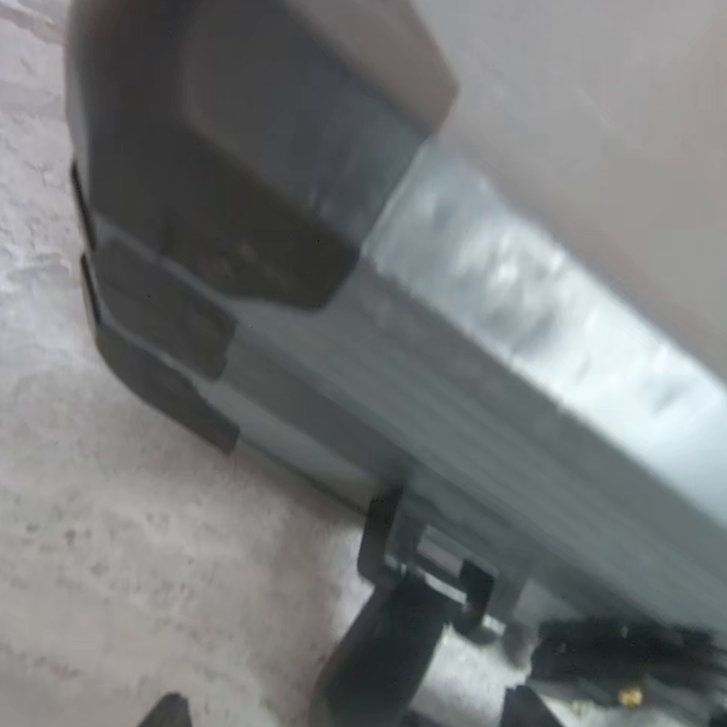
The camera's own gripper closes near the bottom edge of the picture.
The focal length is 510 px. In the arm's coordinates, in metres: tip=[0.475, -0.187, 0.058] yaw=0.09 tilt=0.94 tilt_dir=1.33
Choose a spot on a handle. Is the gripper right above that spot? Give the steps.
Handle: pixel (374, 668)
Going straight down, the gripper lands at: (310, 703)
Offset right in the image ≈ 0.012 m
Offset up in the image ≈ 0.007 m
Image right, in the arm's axes = (cos(yaw), sin(yaw)) = (cos(0.09), sin(0.09)) = (0.996, 0.090)
Image up, in the arm's axes = (-sin(yaw), cos(yaw)) = (-0.090, 0.996)
Move = offset right × image right + offset up × image up = 0.012 × (0.996, 0.090) + 0.007 × (-0.090, 0.996) = (0.011, 0.008) m
New position = tip + move = (0.475, -0.187) + (0.011, 0.008) = (0.486, -0.179) m
Length of the move = √(0.011² + 0.008²) = 0.014 m
Lined up (within 0.02 m)? 0.014 < 0.02, so yes
